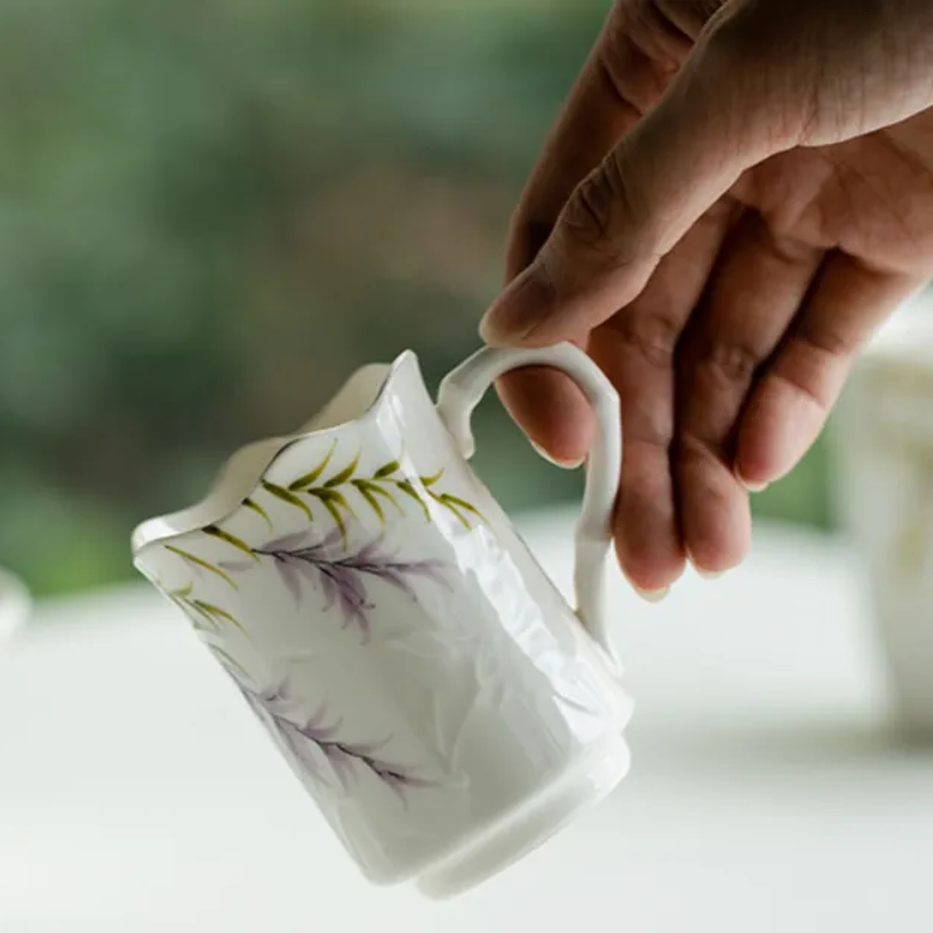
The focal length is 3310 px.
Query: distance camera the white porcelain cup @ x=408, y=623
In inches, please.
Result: About 24.7 in.
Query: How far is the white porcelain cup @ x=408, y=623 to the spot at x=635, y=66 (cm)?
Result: About 17.3 cm.
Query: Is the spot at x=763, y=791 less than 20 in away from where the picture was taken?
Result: No.
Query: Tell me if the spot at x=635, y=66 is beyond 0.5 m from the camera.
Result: Yes.
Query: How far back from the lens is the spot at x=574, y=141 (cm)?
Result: About 73.3 cm.
